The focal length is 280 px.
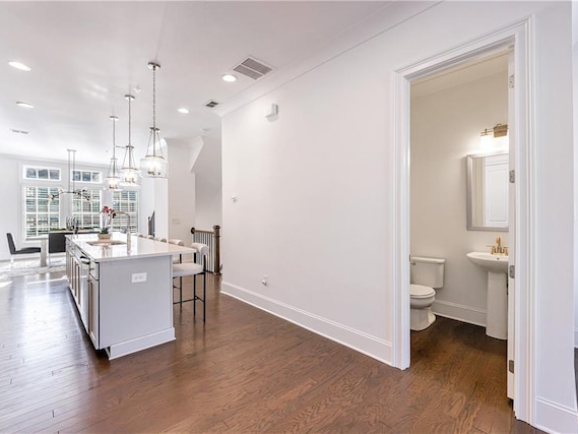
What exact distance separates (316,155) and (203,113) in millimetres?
2687

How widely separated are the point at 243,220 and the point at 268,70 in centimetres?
202

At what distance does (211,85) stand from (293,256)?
2493 mm

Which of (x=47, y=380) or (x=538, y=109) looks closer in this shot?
(x=538, y=109)

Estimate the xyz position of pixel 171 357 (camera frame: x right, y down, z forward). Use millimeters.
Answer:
(-1072, 1274, 2549)

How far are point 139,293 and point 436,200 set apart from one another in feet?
11.8

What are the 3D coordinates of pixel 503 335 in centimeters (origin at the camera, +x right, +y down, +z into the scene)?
(220, 122, 287)

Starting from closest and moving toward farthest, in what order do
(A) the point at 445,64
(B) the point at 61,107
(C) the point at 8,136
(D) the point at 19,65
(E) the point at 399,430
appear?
(E) the point at 399,430, (A) the point at 445,64, (D) the point at 19,65, (B) the point at 61,107, (C) the point at 8,136

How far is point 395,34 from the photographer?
2.40 metres

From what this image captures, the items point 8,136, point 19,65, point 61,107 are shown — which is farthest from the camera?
point 8,136

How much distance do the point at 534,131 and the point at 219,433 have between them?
2612 millimetres

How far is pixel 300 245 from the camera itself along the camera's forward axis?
3269 mm

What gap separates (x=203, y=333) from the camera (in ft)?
10.0

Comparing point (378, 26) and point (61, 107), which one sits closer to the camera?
point (378, 26)

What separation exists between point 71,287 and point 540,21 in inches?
242

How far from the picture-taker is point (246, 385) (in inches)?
83.7

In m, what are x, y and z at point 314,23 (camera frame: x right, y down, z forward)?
(0.23, -1.73, 2.51)

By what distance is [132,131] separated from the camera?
225 inches

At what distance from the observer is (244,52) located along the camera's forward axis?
294cm

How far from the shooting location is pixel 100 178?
31.3ft

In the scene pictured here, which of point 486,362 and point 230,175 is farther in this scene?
point 230,175

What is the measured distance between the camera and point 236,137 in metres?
4.30

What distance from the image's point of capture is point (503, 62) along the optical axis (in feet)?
9.52
